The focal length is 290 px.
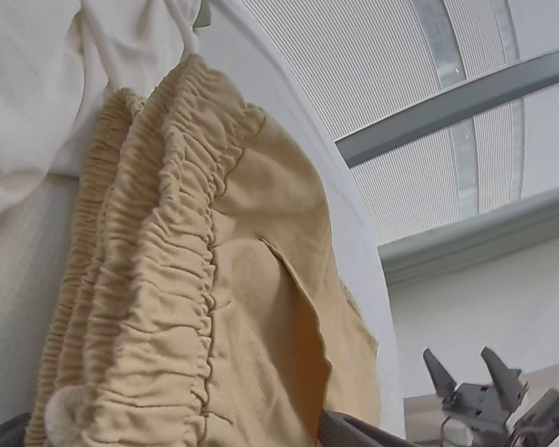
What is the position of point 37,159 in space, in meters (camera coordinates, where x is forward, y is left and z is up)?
(0.063, 0.067, 0.022)

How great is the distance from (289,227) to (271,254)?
0.014 metres

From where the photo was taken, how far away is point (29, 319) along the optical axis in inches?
2.16

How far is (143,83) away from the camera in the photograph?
0.353 ft

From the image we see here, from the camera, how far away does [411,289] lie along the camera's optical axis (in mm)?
1990

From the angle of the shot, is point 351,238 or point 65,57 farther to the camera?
point 351,238

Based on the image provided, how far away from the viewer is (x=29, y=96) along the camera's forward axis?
0.192ft

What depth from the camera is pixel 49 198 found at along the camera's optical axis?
0.075 m

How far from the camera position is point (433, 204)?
1.680 meters

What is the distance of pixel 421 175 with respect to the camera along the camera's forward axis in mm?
1542

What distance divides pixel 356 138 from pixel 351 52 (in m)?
0.412

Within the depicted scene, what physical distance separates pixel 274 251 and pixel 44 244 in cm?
7.8

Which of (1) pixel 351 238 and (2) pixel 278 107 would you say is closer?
(2) pixel 278 107

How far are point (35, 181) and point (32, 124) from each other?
0.018 meters

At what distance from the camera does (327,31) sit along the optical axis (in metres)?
1.106

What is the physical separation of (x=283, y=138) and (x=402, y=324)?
208.2cm

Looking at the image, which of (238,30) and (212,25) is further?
(238,30)

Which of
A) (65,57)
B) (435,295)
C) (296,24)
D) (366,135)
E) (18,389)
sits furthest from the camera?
(435,295)

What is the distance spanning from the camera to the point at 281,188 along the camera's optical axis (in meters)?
0.109

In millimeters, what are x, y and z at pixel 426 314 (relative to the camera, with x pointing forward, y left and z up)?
(1861, -1009, -556)

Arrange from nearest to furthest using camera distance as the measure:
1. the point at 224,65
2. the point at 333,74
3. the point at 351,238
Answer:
the point at 224,65 < the point at 351,238 < the point at 333,74

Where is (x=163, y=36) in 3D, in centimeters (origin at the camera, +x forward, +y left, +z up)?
(12.4, 4.9, 9.5)

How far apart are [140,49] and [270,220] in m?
0.089
